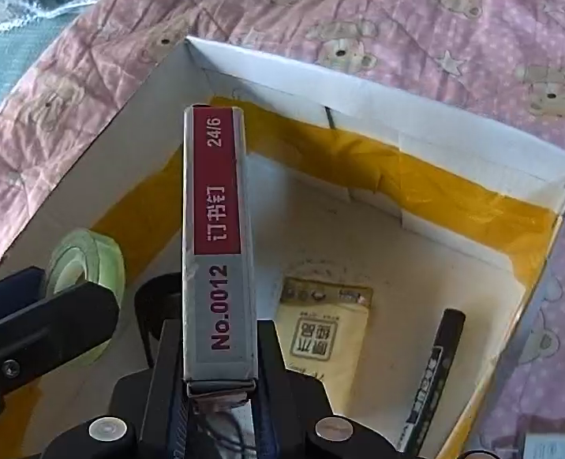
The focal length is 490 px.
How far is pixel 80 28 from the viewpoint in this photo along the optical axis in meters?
0.460

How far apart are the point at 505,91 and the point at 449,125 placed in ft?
0.604

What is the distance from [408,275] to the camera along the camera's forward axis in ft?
0.953

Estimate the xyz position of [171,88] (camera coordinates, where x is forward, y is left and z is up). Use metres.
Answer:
(0.270, 0.063, 0.082)

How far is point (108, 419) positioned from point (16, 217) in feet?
1.294

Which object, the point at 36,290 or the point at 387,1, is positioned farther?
the point at 387,1

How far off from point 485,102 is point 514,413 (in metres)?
0.221

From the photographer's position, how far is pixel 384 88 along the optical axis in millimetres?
207

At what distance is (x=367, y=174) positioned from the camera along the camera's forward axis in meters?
0.280

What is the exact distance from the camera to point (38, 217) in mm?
226

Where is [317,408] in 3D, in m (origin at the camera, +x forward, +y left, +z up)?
(0.090, -0.007, -0.034)

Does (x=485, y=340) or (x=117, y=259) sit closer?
(x=117, y=259)

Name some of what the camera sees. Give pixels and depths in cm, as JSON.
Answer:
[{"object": "white plug", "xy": [554, 456], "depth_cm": 20.5}, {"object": "tan packet", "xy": [318, 341], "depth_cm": 25.9}, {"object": "black marker", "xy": [432, 381], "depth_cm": 24.7}]

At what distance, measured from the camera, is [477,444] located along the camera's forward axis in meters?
0.229

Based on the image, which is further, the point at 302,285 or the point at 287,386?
the point at 302,285

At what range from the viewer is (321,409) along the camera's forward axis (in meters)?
0.089

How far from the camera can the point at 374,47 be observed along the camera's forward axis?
0.380m

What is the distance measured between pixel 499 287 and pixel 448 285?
0.032 meters
